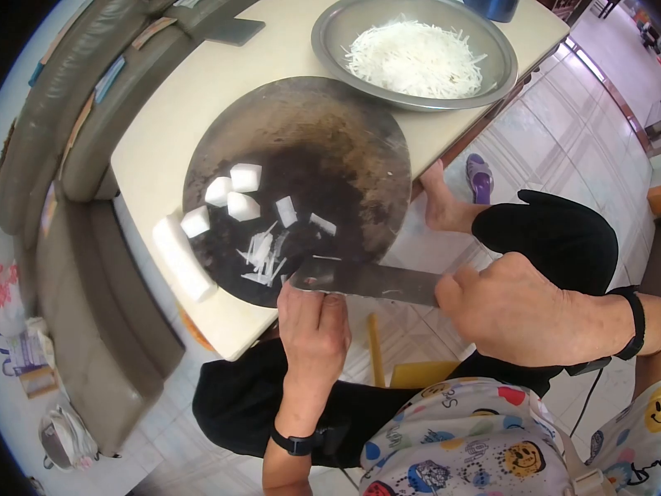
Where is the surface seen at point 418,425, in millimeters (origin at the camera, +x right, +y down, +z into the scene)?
(116, 239, 267)

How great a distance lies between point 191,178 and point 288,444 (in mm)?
386

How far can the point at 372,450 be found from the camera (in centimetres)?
29.2

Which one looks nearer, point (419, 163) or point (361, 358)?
point (419, 163)

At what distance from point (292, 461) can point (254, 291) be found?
0.783ft

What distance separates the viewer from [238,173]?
0.287m

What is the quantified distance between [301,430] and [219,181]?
312 millimetres

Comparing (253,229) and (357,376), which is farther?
(357,376)

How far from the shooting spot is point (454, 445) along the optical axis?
0.196m

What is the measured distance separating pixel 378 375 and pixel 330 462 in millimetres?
264

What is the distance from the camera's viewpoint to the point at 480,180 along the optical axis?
71.1 centimetres

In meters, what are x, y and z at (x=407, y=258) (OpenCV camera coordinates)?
(0.232, 0.032, 0.747)

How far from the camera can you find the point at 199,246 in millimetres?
315

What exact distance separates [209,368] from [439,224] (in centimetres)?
59.0

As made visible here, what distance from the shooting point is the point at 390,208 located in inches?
10.71

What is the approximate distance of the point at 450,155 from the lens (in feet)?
1.999

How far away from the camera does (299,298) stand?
9.45 inches

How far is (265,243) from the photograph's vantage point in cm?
29.0

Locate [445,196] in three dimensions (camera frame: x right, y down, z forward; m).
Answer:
(0.265, -0.123, 0.543)

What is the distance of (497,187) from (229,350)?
870 mm

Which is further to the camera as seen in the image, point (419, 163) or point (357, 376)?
point (357, 376)
